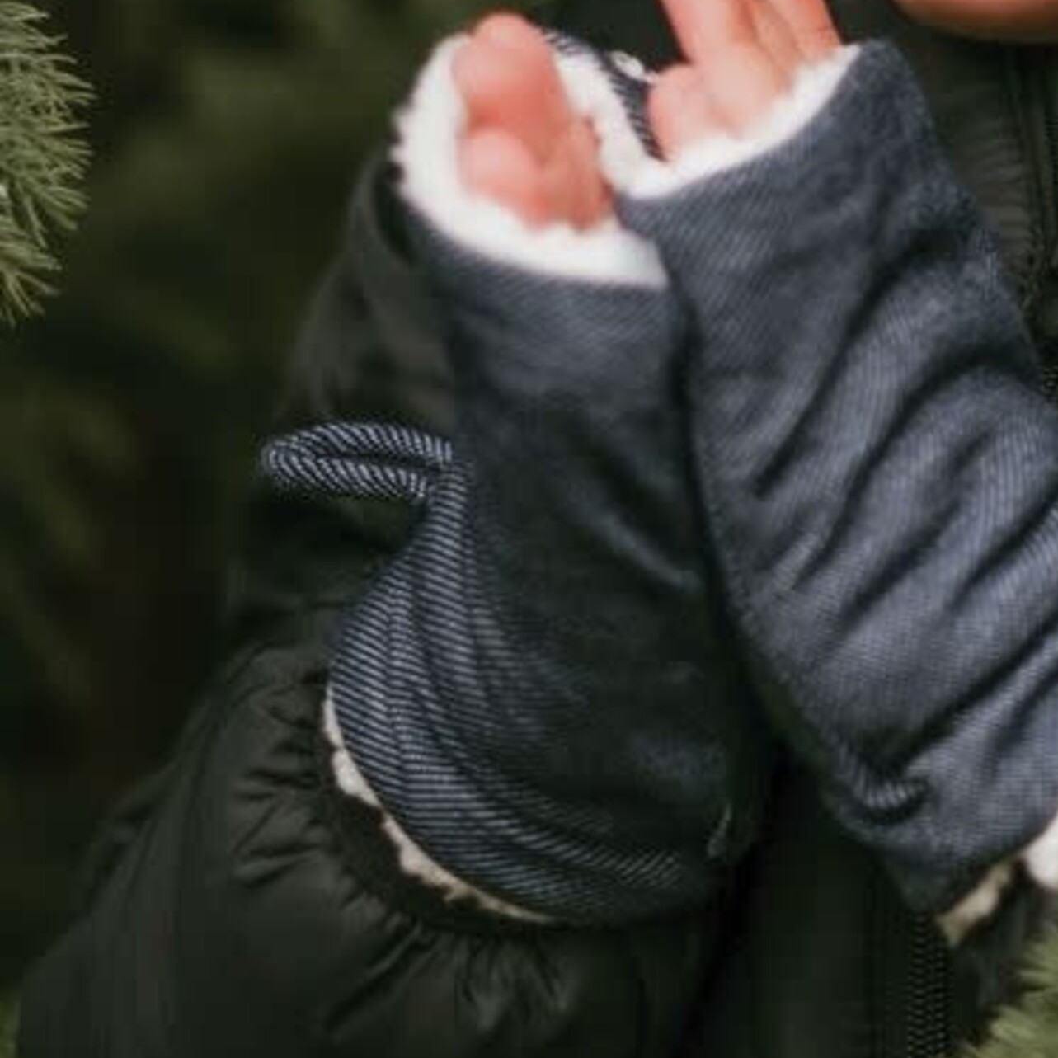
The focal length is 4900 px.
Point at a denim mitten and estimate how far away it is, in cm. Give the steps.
Position in the image: (551, 582)
Endpoints: (442, 58), (585, 923)
Size in pixels = sqrt((585 - 442)**2 + (923 - 58)**2) = 877 px
Physical size ~ 13.5 cm
Depth = focal length * physical size / size in pixels = 4900 * 13.5 / 877 = 75.4 cm
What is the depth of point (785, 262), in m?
0.734
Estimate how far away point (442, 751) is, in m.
0.772
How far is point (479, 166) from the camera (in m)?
0.726
